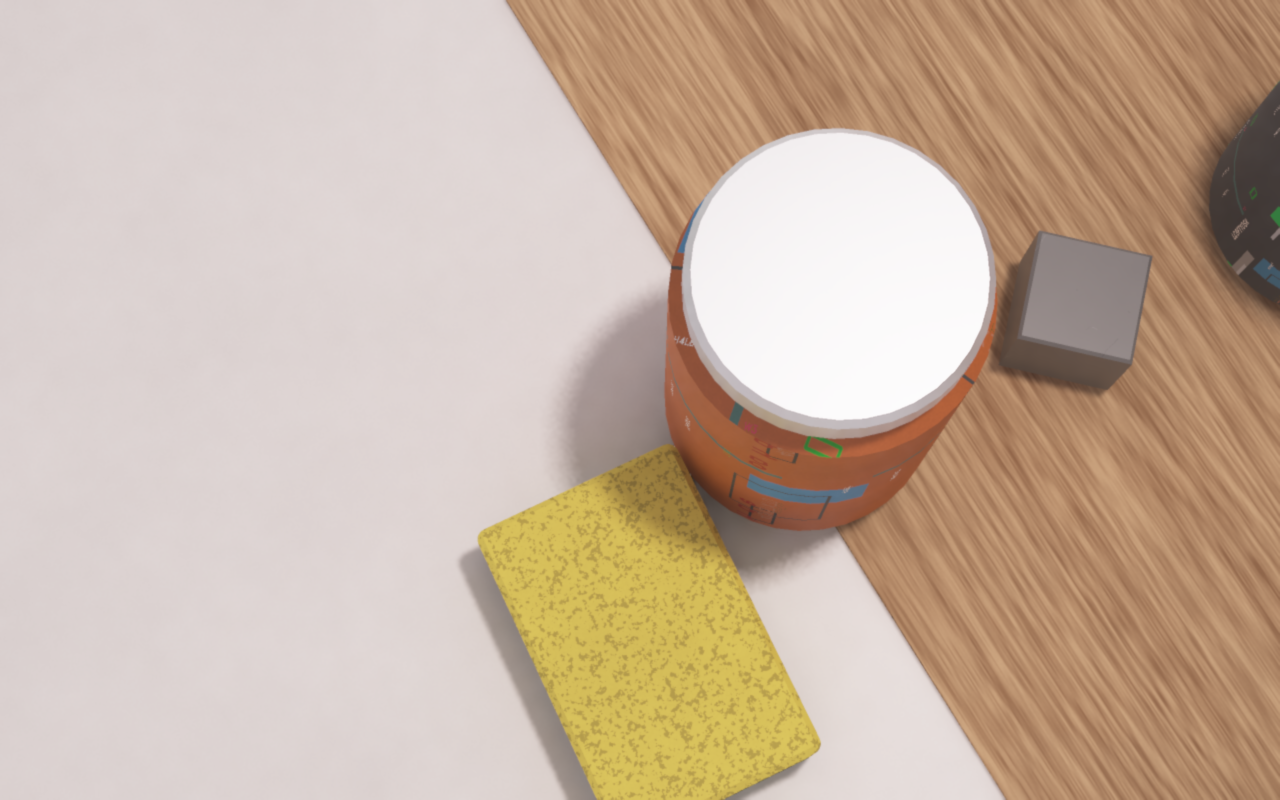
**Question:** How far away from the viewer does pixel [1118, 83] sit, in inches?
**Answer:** 25.8 in

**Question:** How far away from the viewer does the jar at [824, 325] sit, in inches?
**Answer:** 19.5 in

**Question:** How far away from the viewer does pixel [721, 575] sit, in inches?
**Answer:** 23.4 in

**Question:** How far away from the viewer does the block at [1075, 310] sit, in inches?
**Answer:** 23.7 in

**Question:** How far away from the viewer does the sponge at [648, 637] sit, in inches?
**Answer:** 23.2 in

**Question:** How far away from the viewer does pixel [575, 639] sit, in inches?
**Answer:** 23.2 in

